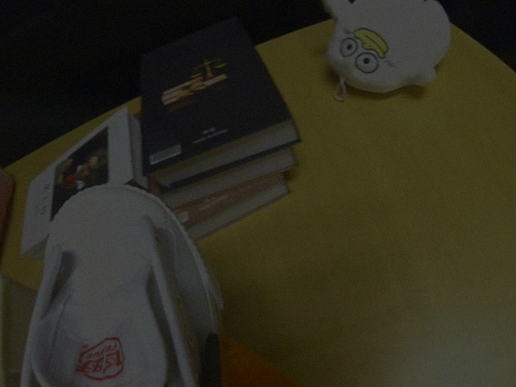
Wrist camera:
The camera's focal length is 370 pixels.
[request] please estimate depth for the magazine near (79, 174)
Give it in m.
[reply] Around 0.507 meters
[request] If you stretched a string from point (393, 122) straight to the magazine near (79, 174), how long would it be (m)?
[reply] Around 0.454 meters
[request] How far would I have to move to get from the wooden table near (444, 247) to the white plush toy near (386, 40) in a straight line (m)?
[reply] Around 0.292 meters
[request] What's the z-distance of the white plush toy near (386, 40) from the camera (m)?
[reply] Around 0.416 meters
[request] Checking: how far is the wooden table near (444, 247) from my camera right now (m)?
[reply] Around 0.342 meters
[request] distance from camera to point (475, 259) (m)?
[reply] Around 0.322 meters
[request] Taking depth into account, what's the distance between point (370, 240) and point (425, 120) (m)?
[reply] Around 0.198 meters
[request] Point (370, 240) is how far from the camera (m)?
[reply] Around 0.377 meters
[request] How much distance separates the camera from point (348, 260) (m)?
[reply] Around 0.373 meters
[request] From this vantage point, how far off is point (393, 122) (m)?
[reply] Around 0.452 meters
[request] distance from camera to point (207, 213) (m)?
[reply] Around 0.429 meters
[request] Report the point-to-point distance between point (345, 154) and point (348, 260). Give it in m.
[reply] Around 0.158 meters
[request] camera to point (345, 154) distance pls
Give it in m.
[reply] Around 0.452 meters
